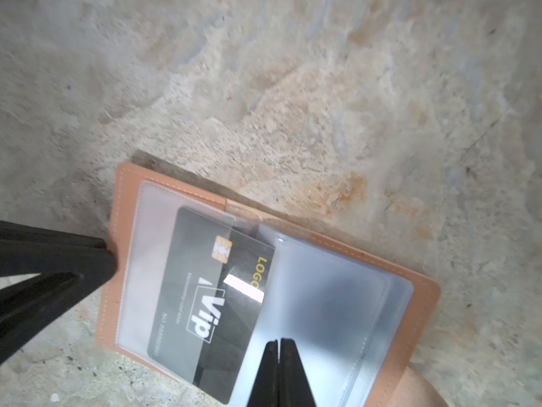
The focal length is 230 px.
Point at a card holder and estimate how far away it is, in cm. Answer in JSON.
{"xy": [385, 357], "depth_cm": 10.9}
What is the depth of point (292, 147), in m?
0.109
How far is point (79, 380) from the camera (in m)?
0.162
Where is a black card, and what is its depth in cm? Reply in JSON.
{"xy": [218, 263], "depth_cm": 12.0}
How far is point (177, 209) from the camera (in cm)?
12.2
